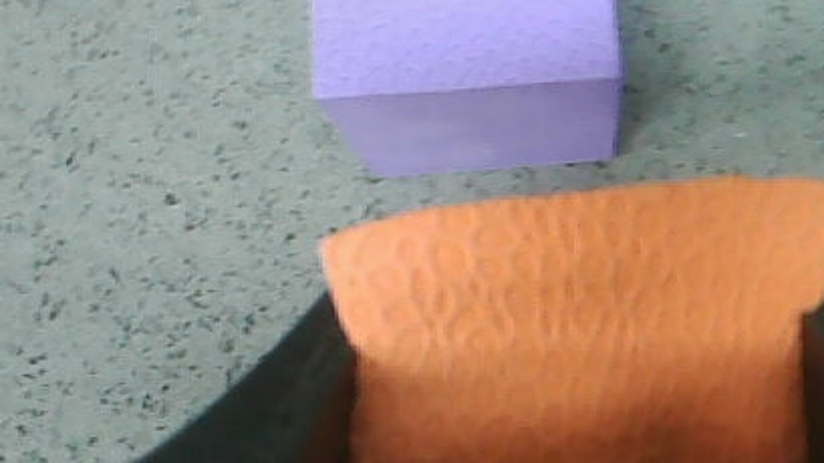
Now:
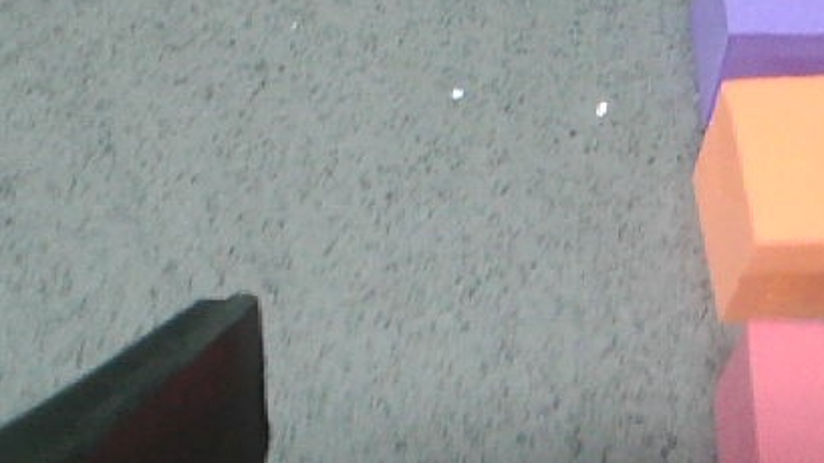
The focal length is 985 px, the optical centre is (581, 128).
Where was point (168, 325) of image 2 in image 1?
on the gripper
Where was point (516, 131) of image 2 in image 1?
[80, 201]
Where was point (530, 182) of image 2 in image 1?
[96, 290]
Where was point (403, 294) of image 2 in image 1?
out of view
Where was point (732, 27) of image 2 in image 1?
[319, 85]
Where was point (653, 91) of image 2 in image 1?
[302, 111]
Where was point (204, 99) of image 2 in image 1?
out of view
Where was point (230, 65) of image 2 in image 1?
out of view
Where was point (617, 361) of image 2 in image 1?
out of view
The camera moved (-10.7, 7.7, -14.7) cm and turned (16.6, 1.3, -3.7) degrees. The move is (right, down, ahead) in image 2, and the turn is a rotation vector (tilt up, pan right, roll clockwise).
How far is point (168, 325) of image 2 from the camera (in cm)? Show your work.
In image 1: it moves with the camera, so can't triangulate
Estimated depth ≈ 9.5 cm
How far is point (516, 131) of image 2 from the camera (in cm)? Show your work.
In image 1: (80, 201)
Lens distortion: small
With the camera's turn undone = (80, 201) rotated by (-16.6, -1.3, 3.7) degrees = (5, 469)
Shift in x = 5 - 516 = -511 px
Pixels from centre = 5 - 581 = -576 px
Depth = (focal length · move right - pixels from centre · move ahead) / shift = (985 · (-10.7) - (-576) · (-14.7)) / (-511) = (-10539.5 - 8467.2) / (-511) = -19006.7 / (-511) = 37.2 cm
